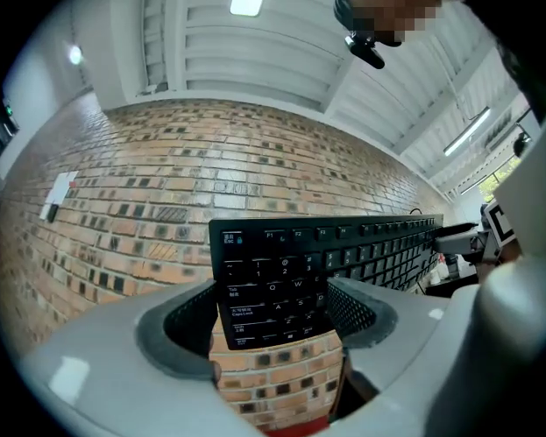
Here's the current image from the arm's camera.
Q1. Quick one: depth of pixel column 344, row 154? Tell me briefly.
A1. It's about 814 mm away.

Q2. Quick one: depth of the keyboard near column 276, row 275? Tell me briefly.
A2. It's about 89 mm away.

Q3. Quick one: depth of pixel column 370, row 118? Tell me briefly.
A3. It's about 1223 mm away.

